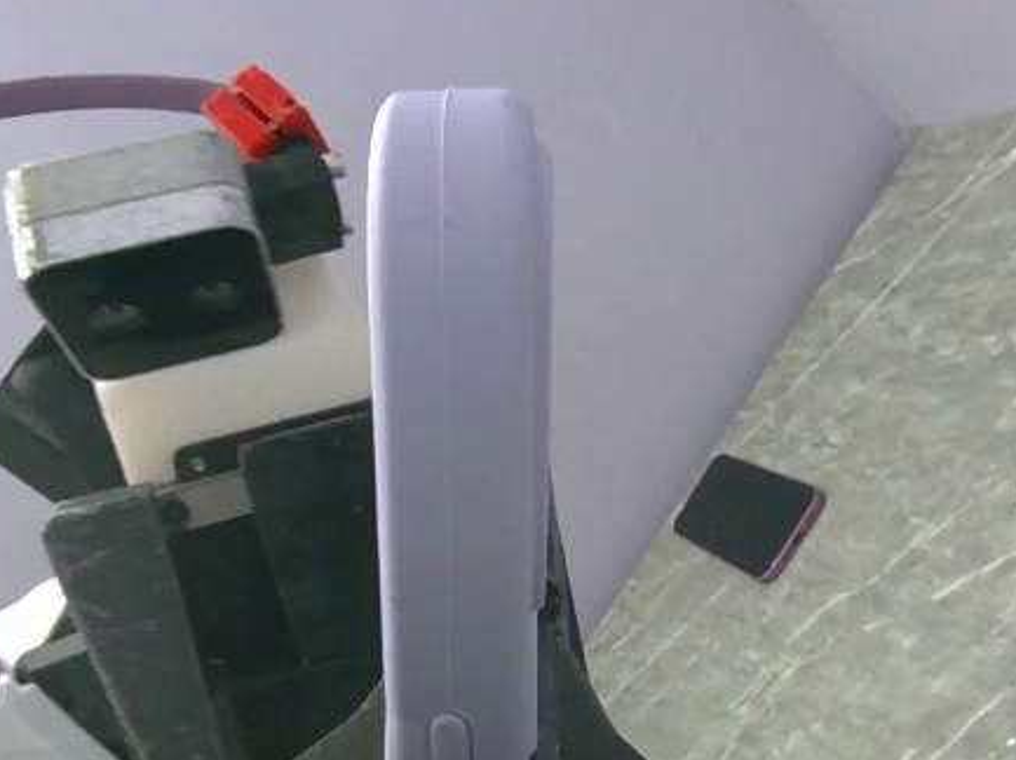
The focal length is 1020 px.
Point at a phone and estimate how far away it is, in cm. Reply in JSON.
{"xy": [749, 514], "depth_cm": 70.6}
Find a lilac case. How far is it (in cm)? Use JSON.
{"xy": [458, 200], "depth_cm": 7.5}
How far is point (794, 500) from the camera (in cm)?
67.1
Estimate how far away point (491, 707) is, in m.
0.083
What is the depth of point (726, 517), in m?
0.732
